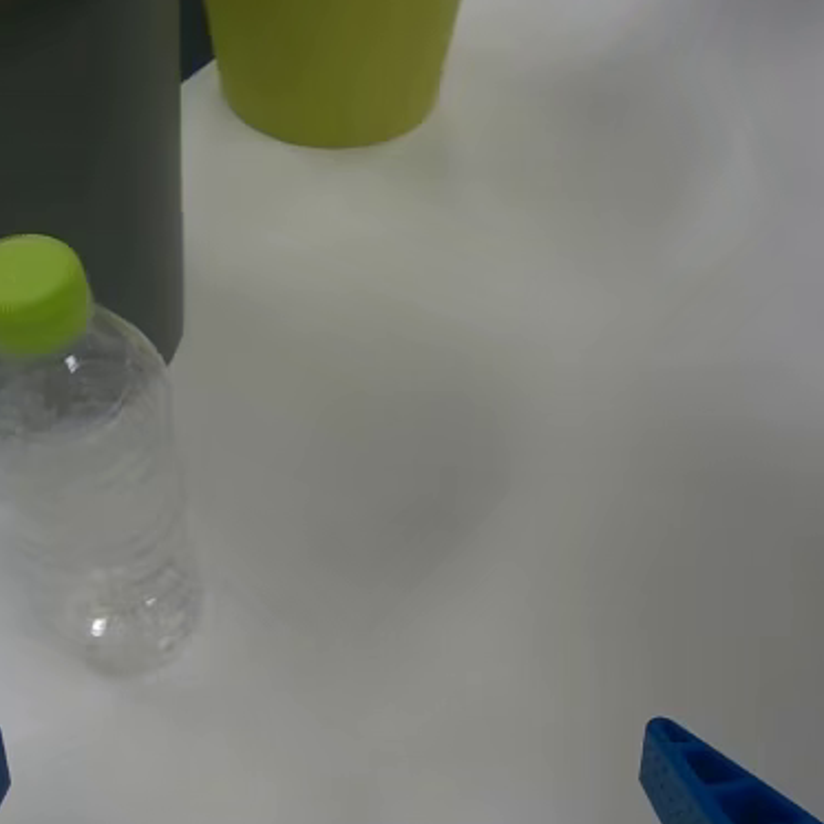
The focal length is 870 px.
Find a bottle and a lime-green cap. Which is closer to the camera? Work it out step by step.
Bottle: at (69, 423), depth ≈ 24.3 cm
Lime-green cap: at (23, 297), depth ≈ 21.7 cm
Depths: 21.7 < 24.3
Closer: lime-green cap
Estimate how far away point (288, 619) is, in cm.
39.4
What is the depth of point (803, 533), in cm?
42.9
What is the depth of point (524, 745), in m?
0.366
